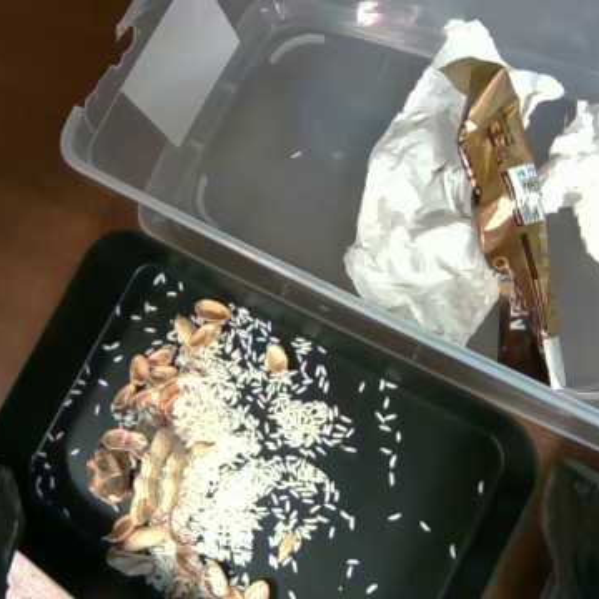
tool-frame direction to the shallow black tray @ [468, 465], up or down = down
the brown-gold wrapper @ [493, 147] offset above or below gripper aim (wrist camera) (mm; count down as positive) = -22
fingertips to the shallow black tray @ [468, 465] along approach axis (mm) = 143
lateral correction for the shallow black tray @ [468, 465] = right
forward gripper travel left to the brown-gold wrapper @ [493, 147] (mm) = 207
